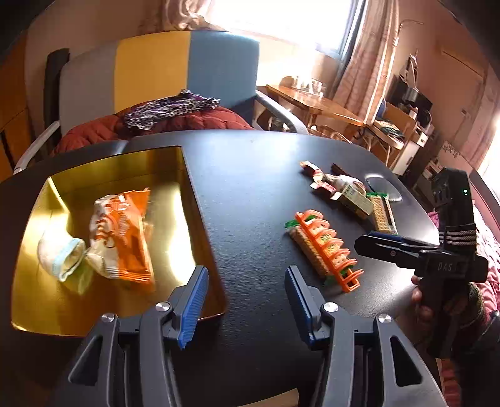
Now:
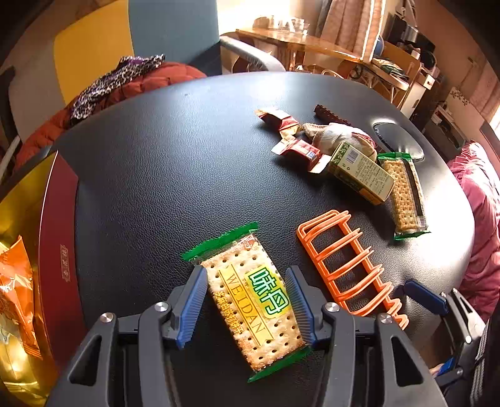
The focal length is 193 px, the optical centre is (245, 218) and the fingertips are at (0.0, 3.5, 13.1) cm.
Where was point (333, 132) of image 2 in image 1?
[342, 180]
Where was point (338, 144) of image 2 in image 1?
[345, 186]
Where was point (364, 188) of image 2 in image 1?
[358, 208]
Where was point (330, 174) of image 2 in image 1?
[340, 203]
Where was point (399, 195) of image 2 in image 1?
[377, 214]
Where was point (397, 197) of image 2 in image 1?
[377, 215]
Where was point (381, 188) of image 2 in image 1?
[367, 208]
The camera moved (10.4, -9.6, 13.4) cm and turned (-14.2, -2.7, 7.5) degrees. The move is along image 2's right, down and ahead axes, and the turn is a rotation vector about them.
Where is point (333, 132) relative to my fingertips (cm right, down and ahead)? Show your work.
Same point in image 1: (342, 180)
Lens distortion: too large to triangulate
Depth ~ 19.2 cm
Right of the camera ~ 10.3 cm
Down from the camera ~ -10.1 cm
Offset = (right, down, depth) - fingertips = (10.3, -10.1, 19.2) - (0.0, 3.5, 13.1) = (10.3, -13.6, 6.1) cm
Would closing now pinch that exact spot? no
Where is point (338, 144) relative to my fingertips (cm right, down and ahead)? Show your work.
Same point in image 1: (345, 186)
Lens distortion: noticeable, but triangulation still works here
Corrected for the turn = (345, 186) rotated by (14.2, 2.7, -7.5) degrees = (357, 117)
Shift in y = 117 - 144 = -27 px
Pixels from centre = 117 - 218 = -101 px
Depth = (focal length * move down - pixels from centre * move ahead) / shift = (193 * (-9.6) - (-101) * 13.4) / (-27) = (-1852.8 - (-1353.4)) / (-27) = -499.4 / (-27) = 18.5 cm
Right of the camera ~ 10.4 cm
Down from the camera ~ -8.3 cm
Offset = (right, down, depth) - fingertips = (10.4, -8.3, 18.5) - (0.0, 3.5, 13.1) = (10.4, -11.8, 5.4) cm
Would closing now pinch that exact spot? no
